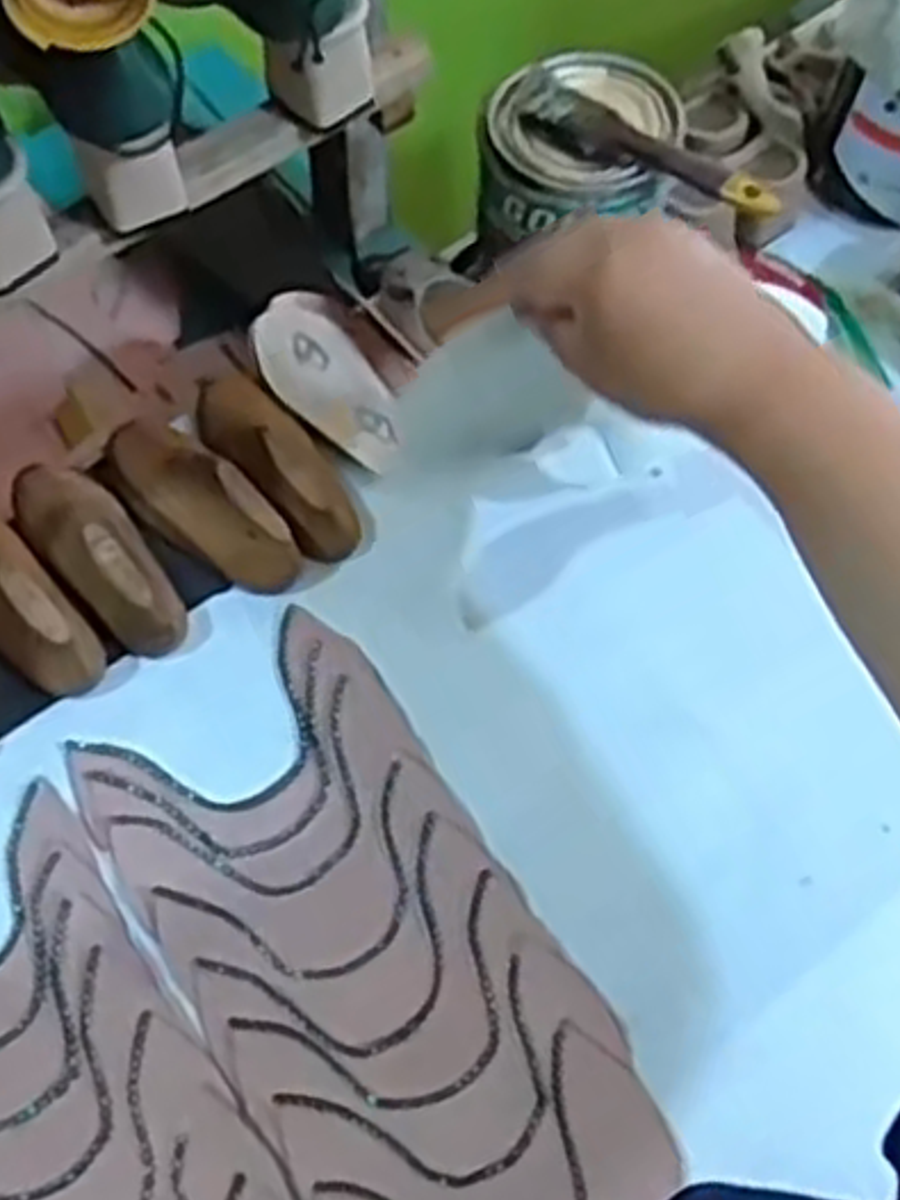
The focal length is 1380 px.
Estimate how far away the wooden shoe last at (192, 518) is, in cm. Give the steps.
Opposite edges: (113, 436), (297, 580)
True size ~ 12.9 cm
Size in the image = sqrt((297 - 113)**2 + (580 - 436)**2) = 234 px
Distance from the camera = focal length * true size / size in the image = 1380 * 12.9 / 234 = 76.1 cm
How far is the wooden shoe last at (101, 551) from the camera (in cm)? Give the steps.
Opposite edges: (25, 471), (178, 647)
True size ~ 12.6 cm
Size in the image = sqrt((178 - 25)**2 + (647 - 471)**2) = 233 px
Distance from the camera = focal length * true size / size in the image = 1380 * 12.6 / 233 = 74.6 cm
